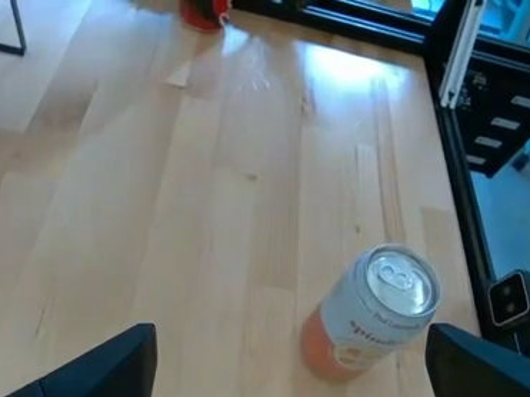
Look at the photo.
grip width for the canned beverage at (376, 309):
6 cm
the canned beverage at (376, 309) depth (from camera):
29 cm
